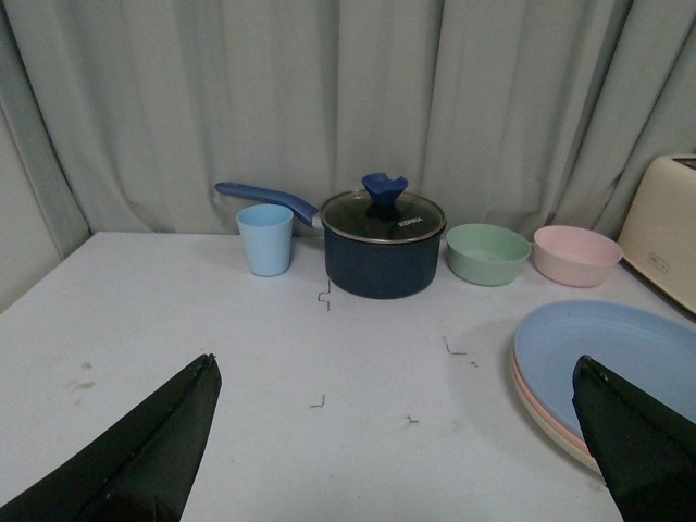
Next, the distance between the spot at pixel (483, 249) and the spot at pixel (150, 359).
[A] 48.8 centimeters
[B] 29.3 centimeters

[A]

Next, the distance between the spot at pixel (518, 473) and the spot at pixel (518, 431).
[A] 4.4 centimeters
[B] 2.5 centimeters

[A]

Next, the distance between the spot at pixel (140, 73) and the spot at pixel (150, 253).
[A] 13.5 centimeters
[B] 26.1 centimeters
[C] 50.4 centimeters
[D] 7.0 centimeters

[B]

